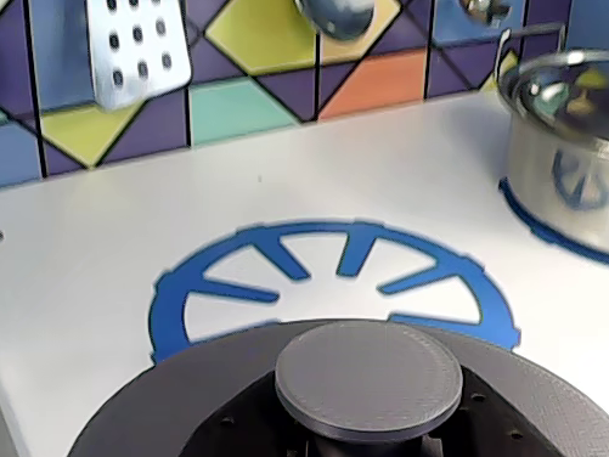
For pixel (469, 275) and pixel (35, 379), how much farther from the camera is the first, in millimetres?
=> approx. 42 mm
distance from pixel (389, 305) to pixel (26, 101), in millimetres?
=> approx. 136 mm
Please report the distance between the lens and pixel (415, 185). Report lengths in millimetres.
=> approx. 276 mm
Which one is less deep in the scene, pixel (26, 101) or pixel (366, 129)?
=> pixel (26, 101)
